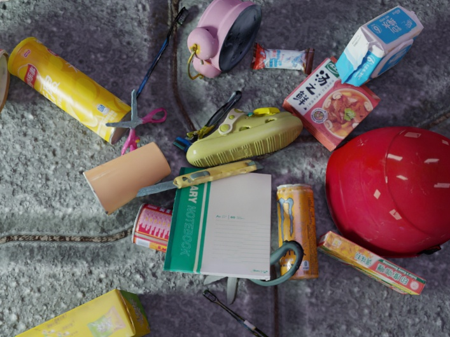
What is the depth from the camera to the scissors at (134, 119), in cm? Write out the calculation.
Edges: (160, 107), (122, 155)
Real size parallel to the image plane ≈ 9.7 cm
Size in pixels = √((160 − 122)² + (155 − 107)²) = 61 px
Focal length ≈ 580 px
Distance = focal length × real size ÷ size in pixels = 580 × 9.7 ÷ 61 = 92.2 cm
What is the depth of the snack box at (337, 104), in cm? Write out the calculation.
Edges: (366, 86), (315, 138)
Real size parallel to the image plane ≈ 11.9 cm
Size in pixels = √((366 − 315)² + (138 − 86)²) = 73 px
Distance = focal length × real size ÷ size in pixels = 580 × 11.9 ÷ 73 = 94.5 cm
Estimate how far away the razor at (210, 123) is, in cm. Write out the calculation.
Edges: (175, 146), (242, 95)
Real size parallel to the image plane ≈ 13.9 cm
Size in pixels = √((242 − 175)² + (146 − 95)²) = 84 px
Distance = focal length × real size ÷ size in pixels = 580 × 13.9 ÷ 84 = 96.0 cm
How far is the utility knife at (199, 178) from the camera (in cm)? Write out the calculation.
Edges: (137, 192), (260, 163)
Real size parallel to the image plane ≈ 19.9 cm
Size in pixels = √((260 − 137)² + (192 − 163)²) = 126 px
Distance = focal length × real size ÷ size in pixels = 580 × 19.9 ÷ 126 = 91.6 cm
